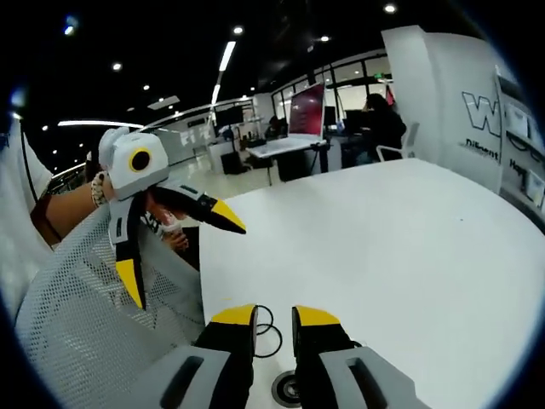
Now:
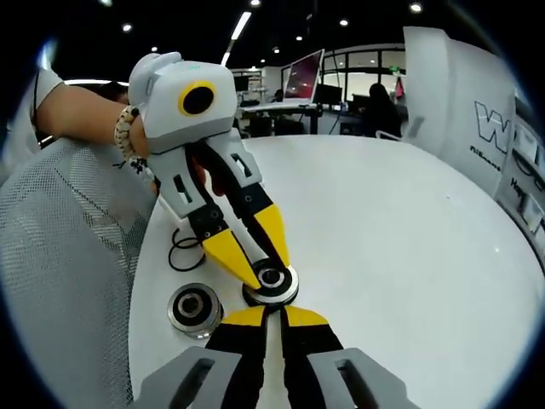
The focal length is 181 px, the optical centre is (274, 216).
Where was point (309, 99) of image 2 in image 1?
[318, 135]
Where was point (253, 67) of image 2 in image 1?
[244, 96]
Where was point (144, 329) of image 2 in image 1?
out of view
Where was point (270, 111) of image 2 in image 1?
[283, 153]
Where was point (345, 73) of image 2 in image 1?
[333, 89]
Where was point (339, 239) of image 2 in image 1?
[386, 298]
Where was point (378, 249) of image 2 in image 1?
[416, 298]
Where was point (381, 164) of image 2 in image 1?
[399, 197]
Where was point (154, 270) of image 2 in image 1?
hidden
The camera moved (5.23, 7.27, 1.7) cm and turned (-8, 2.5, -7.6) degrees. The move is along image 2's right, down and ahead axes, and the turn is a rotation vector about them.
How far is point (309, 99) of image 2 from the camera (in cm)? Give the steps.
Same point in image 1: (318, 135)
Lens distortion: too large to triangulate
Depth by eye: about 55.0 cm
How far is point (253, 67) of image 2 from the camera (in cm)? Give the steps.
Same point in image 1: (244, 96)
Lens distortion: too large to triangulate
Depth by eye: about 398.6 cm
